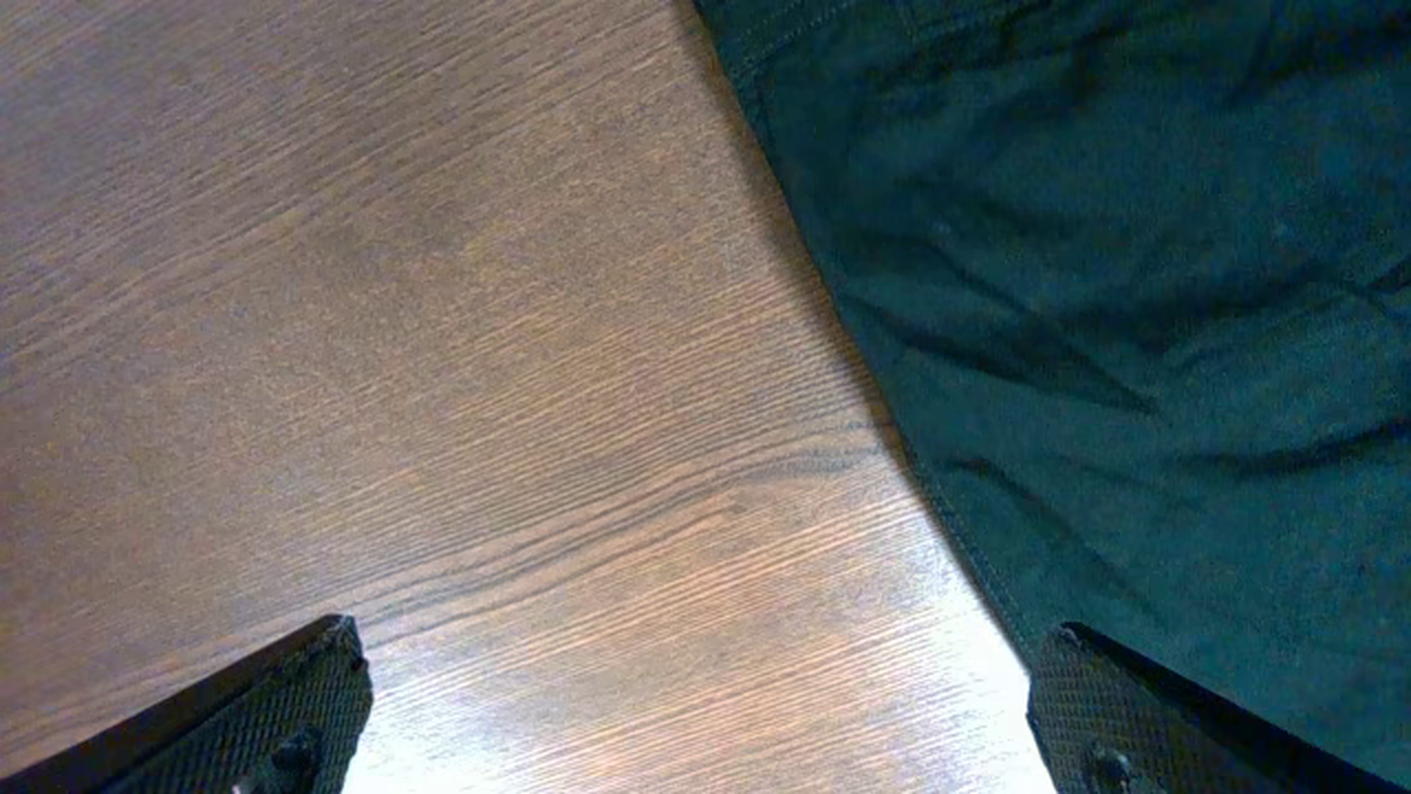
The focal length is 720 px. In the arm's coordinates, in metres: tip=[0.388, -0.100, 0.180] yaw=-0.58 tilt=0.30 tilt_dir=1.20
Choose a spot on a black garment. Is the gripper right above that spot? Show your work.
Black garment: at (1094, 177)
Going straight down, the gripper lands at: (732, 419)
Gap right in the picture ≈ 0.124 m
Gap up in the picture ≈ 0.090 m
Picture right, in the arm's axes = (cos(yaw), sin(yaw)) = (cos(-0.58), sin(-0.58)) = (0.836, -0.548)
Picture up, in the arm's axes = (-sin(yaw), cos(yaw)) = (0.548, 0.836)
Move = gap right × picture right + gap up × picture up = 0.124 × (0.836, -0.548) + 0.090 × (0.548, 0.836) = (0.153, 0.007) m
Goal = tip + move = (0.388, -0.100) + (0.153, 0.007) = (0.541, -0.093) m
Distance to move = √(0.153² + 0.007²) = 0.153 m
Lined up (within 0.02 m)? 0.153 ≥ 0.02, so no
